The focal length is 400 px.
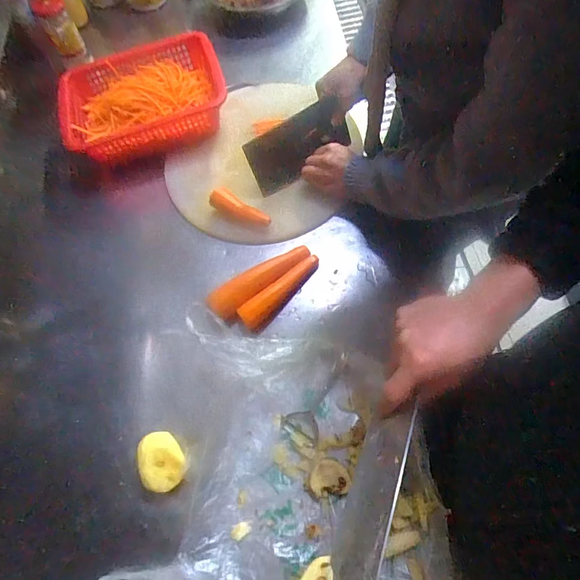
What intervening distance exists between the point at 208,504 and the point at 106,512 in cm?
14.3

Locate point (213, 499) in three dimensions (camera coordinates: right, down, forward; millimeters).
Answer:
(-97, 267, 515)

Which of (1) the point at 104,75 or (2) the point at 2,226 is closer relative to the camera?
(2) the point at 2,226

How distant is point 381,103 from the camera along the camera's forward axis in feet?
2.015

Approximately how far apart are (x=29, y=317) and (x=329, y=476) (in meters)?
0.497

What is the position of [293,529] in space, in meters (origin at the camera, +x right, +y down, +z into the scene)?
(0.004, 0.297, 0.501)

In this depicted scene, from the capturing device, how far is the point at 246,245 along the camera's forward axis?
69.0 cm

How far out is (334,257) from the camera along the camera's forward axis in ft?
2.166

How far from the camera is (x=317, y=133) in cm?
70.0

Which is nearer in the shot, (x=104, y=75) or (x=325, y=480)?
(x=325, y=480)

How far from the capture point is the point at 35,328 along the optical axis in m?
0.609

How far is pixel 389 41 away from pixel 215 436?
1.831ft

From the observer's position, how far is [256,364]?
55.1cm

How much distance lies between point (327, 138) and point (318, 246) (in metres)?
0.202

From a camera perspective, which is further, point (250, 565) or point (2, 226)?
point (2, 226)

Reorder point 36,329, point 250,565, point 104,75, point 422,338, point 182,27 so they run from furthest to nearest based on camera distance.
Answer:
point 182,27 → point 104,75 → point 36,329 → point 250,565 → point 422,338

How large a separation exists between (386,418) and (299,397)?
19.3 cm

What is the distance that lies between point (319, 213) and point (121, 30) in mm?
768

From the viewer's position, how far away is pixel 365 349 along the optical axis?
0.578 m

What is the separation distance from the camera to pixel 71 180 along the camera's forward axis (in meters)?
0.675

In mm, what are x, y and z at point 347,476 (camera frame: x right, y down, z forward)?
(73, 237, 516)

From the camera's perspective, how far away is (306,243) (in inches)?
26.10

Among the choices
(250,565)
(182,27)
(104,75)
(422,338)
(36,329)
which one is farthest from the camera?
(182,27)
